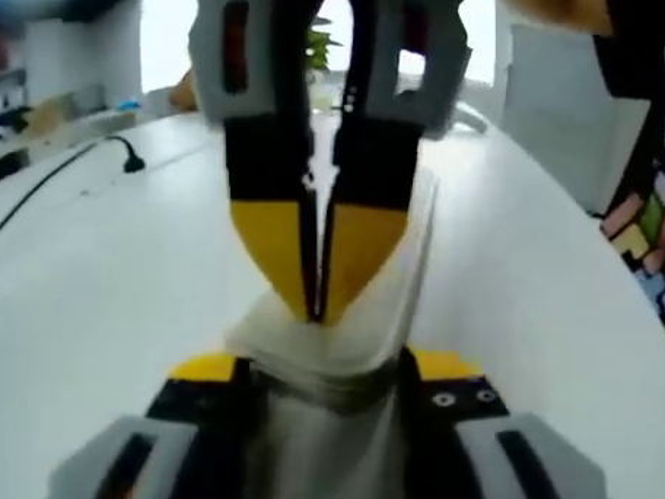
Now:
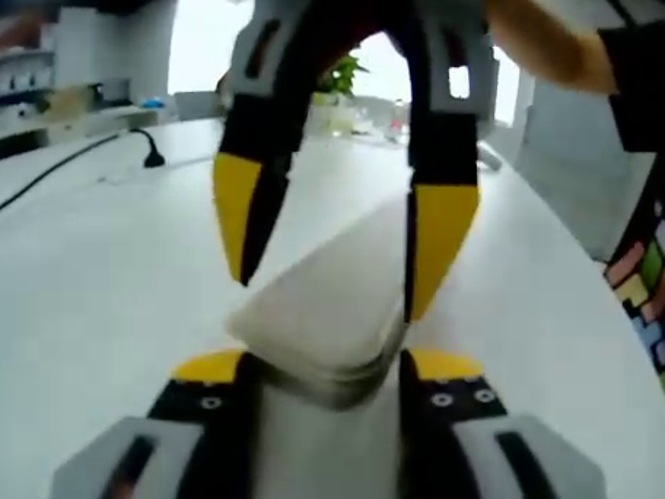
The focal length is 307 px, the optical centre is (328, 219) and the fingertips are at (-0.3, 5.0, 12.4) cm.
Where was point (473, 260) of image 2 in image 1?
[470, 234]
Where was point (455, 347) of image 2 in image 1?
[459, 332]
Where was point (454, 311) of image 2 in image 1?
[455, 292]
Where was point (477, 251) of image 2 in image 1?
[471, 224]
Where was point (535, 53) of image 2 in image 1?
out of view
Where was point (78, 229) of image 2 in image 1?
[64, 252]
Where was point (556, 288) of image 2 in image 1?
[558, 255]
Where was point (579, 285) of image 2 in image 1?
[579, 250]
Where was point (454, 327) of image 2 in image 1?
[456, 310]
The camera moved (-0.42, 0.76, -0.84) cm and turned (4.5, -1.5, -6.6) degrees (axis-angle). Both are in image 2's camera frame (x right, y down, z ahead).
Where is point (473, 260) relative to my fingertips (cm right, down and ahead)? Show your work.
Match in image 1: (470, 234)
Lens distortion: too large to triangulate
Depth by eye: about 23.3 cm
Right of the camera: about 12.0 cm
Down from the camera: about 3.4 cm
From the fingertips = (right, down, depth) - fingertips = (12.0, 3.4, 23.3) - (-0.3, 5.0, 12.4) = (12.3, -1.6, 10.9) cm
If I closed now, would that point be between the fingertips? no
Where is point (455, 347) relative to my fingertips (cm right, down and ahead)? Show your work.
Match in image 1: (459, 332)
Lens distortion: too large to triangulate
Depth by eye: about 13.8 cm
Right of the camera: about 6.5 cm
Down from the camera: about 6.6 cm
From the fingertips = (right, down, depth) - fingertips = (6.5, 6.6, 13.8) - (-0.3, 5.0, 12.4) = (6.8, 1.6, 1.4) cm
If I closed now, would that point be between the fingertips? no
